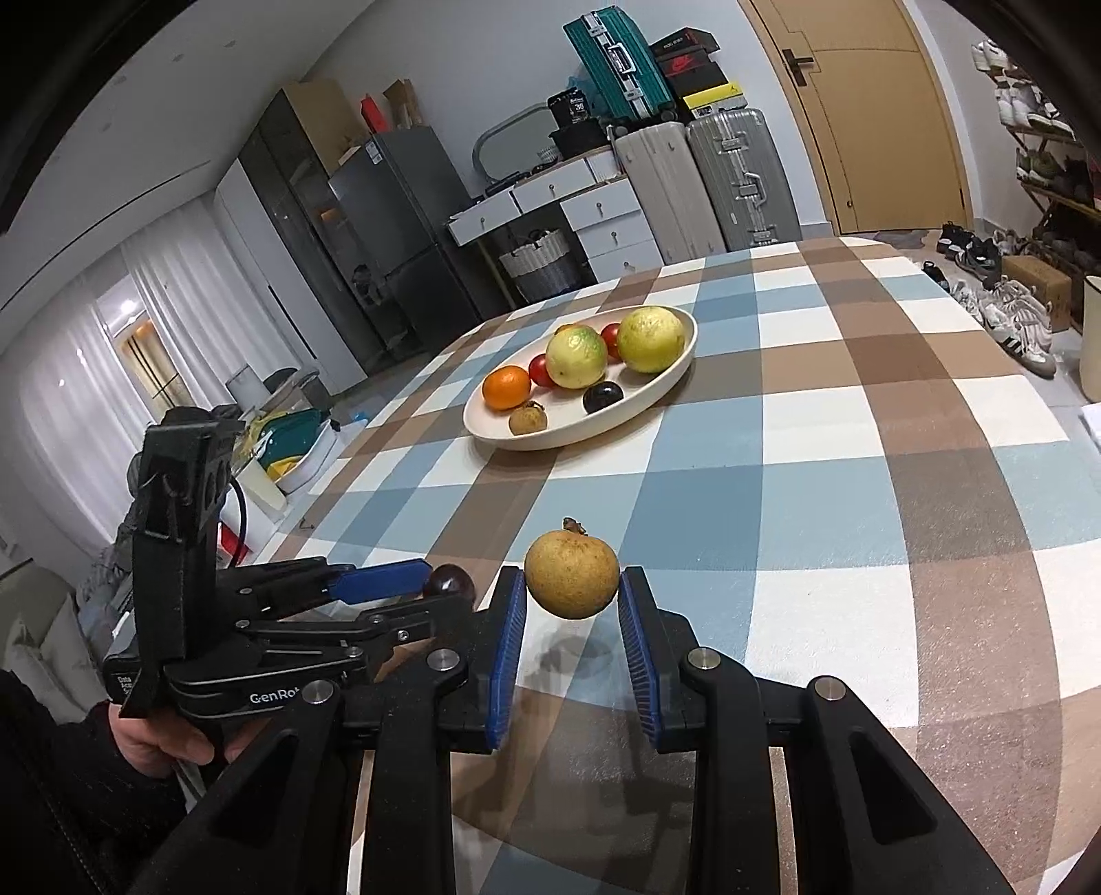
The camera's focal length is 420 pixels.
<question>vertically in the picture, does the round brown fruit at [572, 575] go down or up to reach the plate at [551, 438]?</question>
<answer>Up.</answer>
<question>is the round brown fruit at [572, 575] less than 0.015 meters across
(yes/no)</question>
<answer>No.</answer>
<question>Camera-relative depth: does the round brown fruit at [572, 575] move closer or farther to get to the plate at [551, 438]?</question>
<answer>Farther.</answer>
